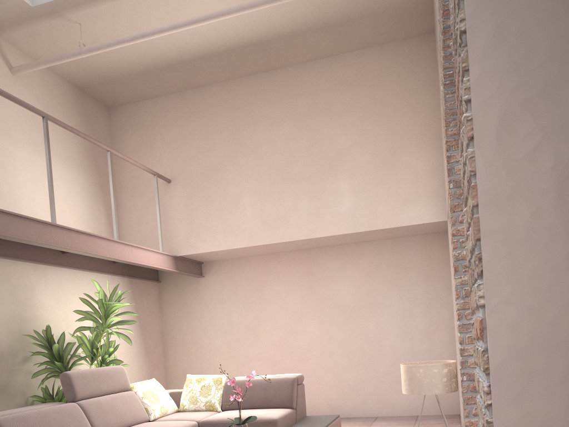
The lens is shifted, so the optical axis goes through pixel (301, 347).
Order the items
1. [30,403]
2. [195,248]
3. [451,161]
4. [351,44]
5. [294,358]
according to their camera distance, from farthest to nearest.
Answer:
[294,358] > [195,248] > [351,44] > [30,403] > [451,161]

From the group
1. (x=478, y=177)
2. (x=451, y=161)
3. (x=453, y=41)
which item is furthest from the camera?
(x=451, y=161)

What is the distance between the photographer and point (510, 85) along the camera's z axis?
3.62 feet

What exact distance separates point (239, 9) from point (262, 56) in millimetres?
1329

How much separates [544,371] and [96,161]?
6.46m

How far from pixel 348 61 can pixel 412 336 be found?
326 centimetres

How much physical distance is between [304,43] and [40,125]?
9.79 feet

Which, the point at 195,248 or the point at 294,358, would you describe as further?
the point at 294,358

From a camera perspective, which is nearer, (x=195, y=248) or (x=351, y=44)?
(x=351, y=44)

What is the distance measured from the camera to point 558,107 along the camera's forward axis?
1079 millimetres

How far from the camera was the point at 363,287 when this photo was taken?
6445mm

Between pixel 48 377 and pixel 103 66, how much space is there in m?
3.52

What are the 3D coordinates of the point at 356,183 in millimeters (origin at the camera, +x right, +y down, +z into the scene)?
(625, -1871, 5736)

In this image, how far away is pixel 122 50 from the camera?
533 centimetres

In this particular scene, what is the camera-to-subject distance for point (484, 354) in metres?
1.17

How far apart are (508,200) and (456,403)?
17.6ft

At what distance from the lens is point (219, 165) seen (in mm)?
6191

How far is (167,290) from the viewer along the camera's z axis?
7.22 meters

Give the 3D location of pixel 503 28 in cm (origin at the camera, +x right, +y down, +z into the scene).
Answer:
(44, -70, 110)

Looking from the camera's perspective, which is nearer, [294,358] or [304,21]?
[304,21]

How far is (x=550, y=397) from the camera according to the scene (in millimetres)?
1106

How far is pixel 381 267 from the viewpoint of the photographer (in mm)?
6371

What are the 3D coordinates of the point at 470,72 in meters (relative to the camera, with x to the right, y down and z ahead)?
(0.38, -0.62, 1.13)
